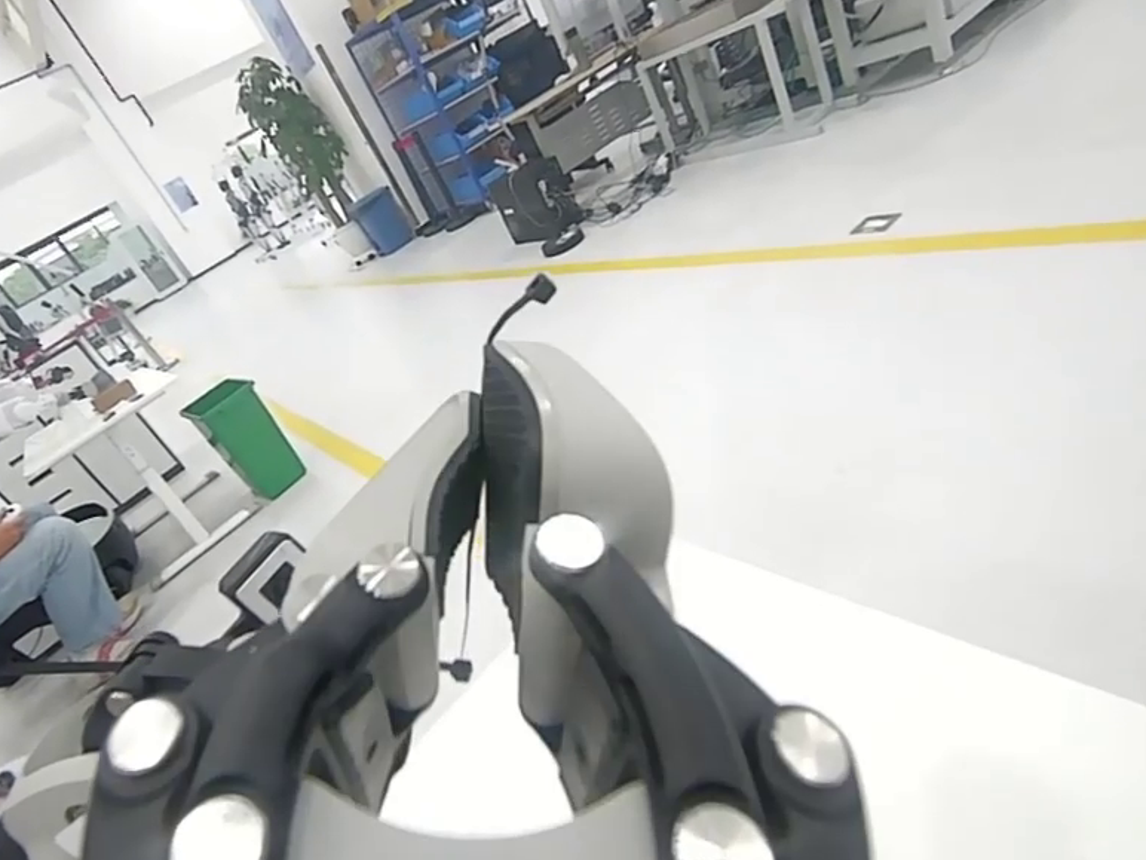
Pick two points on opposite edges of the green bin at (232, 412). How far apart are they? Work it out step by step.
True size ≈ 49.0 cm
Edge pixels: (211, 390), (292, 485)
Size in pixels = √((292 - 211)² + (485 - 390)²) = 125 px
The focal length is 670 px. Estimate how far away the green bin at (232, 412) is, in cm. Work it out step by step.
Depth = focal length × true size / size in pixels = 670 × 49.0 / 125 = 262.6 cm
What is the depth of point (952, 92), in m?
2.77
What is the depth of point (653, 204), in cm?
349.4
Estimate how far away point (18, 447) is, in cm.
264.5
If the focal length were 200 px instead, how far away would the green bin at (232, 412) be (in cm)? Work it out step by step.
Depth = focal length × true size / size in pixels = 200 × 49.0 / 125 = 78.4 cm
